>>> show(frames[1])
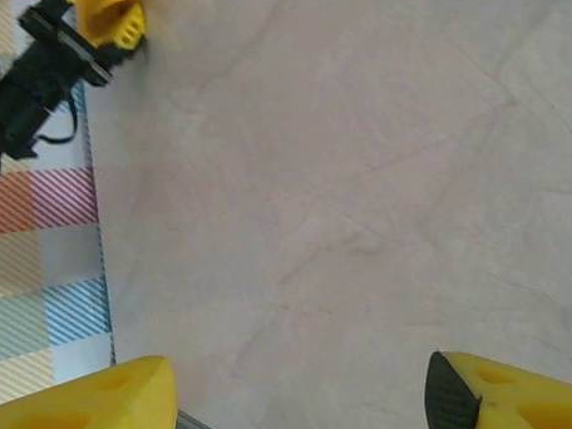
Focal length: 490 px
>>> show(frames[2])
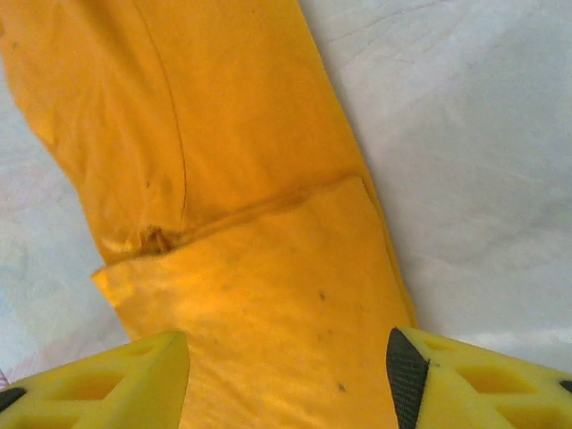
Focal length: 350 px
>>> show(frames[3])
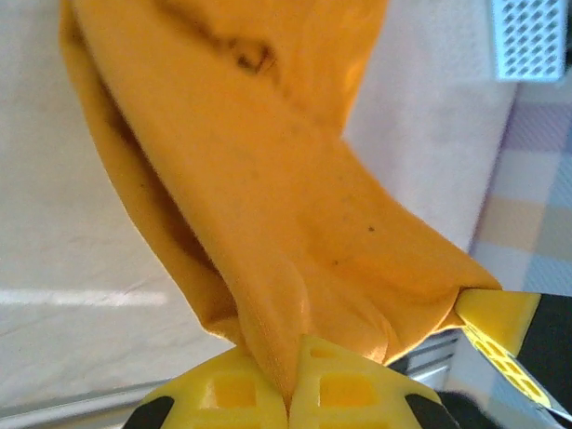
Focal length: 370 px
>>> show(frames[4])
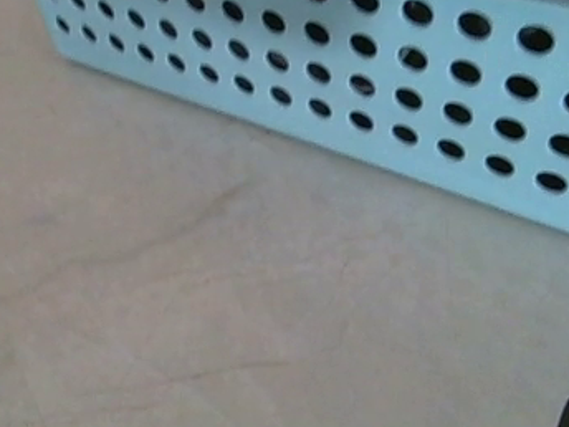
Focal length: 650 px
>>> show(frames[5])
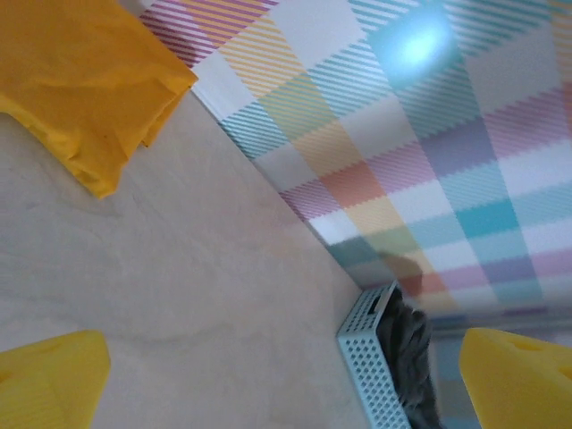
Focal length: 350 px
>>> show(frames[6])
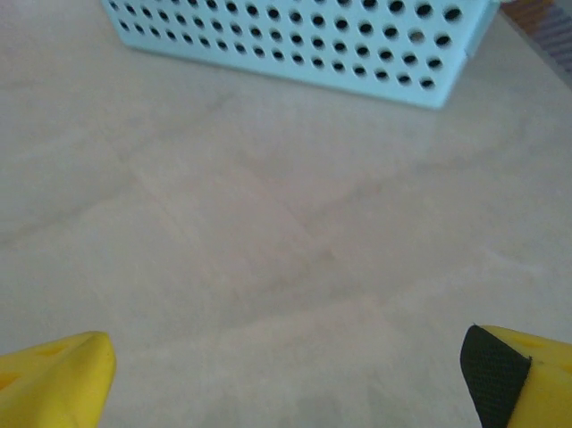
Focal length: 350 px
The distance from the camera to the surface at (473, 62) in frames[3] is forty-eight centimetres.
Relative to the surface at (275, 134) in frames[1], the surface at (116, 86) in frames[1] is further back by twenty-four centimetres.
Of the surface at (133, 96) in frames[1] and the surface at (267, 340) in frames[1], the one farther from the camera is the surface at (133, 96) in frames[1].
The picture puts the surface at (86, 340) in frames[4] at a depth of nineteen centimetres.
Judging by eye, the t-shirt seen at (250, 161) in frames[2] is seventeen centimetres from the camera.
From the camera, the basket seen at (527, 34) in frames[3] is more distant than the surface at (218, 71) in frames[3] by twenty-five centimetres.
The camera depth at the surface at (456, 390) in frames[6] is sixteen centimetres.
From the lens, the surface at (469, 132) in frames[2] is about thirteen centimetres away.
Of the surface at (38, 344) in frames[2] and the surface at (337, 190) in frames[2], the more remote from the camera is the surface at (38, 344) in frames[2].
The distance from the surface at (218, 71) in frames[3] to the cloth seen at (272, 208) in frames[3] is nine centimetres.
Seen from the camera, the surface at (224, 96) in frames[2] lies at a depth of seventeen centimetres.
